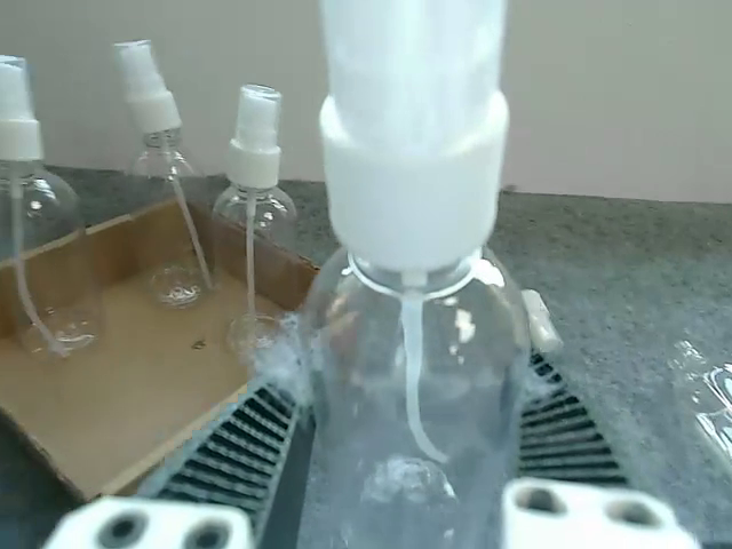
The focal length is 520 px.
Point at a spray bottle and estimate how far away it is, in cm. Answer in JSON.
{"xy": [253, 208], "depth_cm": 23.3}
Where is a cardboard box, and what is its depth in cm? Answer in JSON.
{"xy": [108, 411], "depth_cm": 25.0}
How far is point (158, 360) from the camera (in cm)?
27.7
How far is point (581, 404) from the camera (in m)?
0.094
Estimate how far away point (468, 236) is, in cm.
7.2
